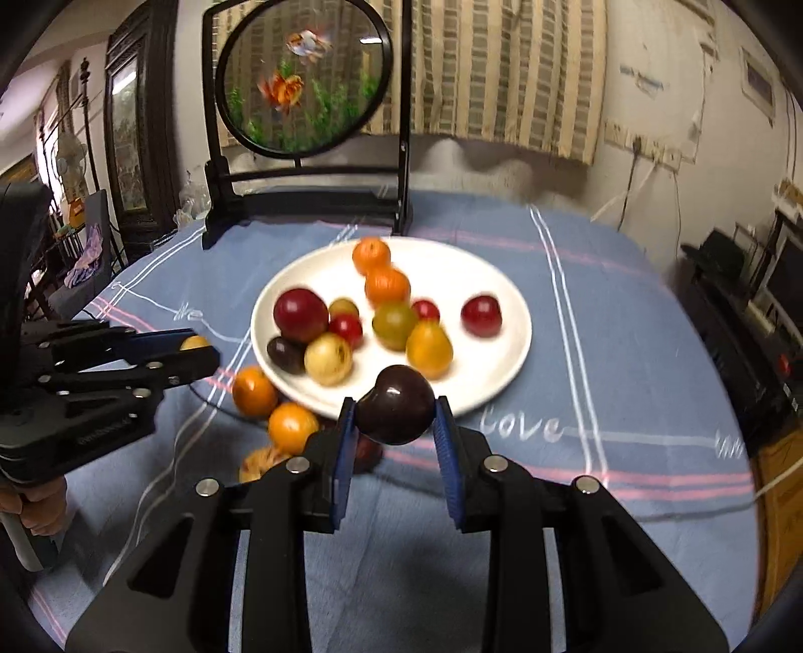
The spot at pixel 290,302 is 6.9 centimetres above the table.
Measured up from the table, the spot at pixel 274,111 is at 19.6 centimetres.
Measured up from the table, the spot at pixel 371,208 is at 2.4 centimetres.
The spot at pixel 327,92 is 21.2 centimetres above the table.
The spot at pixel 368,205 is 2.9 centimetres above the table.
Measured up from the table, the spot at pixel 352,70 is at 24.2 centimetres.
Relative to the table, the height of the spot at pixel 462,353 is 0.0 centimetres.
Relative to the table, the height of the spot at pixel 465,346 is 0.0 centimetres.
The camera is 19.6 centimetres above the table.
